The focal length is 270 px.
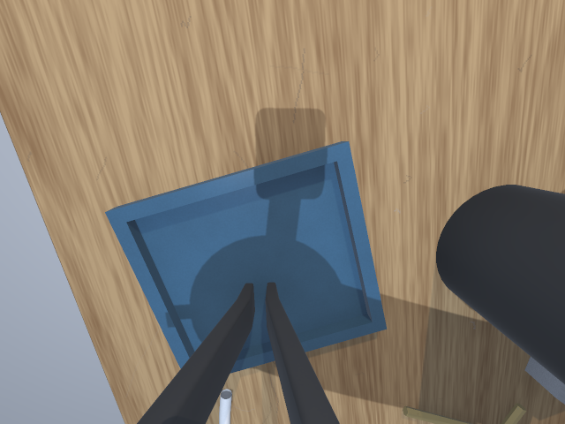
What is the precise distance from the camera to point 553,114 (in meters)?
0.136

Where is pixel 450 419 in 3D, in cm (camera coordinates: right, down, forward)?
(11.3, 13.9, 18.4)

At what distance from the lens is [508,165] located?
142 millimetres

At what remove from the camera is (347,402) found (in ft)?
0.581

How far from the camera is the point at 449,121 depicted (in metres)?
0.134

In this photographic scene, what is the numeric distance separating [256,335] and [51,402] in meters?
1.522

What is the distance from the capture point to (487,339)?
171 mm

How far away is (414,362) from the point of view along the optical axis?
6.77 inches

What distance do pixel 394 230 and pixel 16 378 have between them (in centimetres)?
159.2

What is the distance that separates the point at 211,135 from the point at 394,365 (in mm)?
173

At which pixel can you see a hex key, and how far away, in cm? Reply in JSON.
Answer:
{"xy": [443, 420], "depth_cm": 18.2}

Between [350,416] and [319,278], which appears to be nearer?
[319,278]

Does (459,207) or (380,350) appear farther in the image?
(380,350)

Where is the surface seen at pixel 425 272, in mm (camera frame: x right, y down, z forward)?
(82, 34, 155)

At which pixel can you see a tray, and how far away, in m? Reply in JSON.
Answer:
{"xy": [258, 248], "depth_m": 0.141}

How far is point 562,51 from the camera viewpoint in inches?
5.06

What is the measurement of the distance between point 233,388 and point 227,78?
0.174m

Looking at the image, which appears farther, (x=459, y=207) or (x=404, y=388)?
(x=404, y=388)

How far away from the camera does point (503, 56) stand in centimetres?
12.7
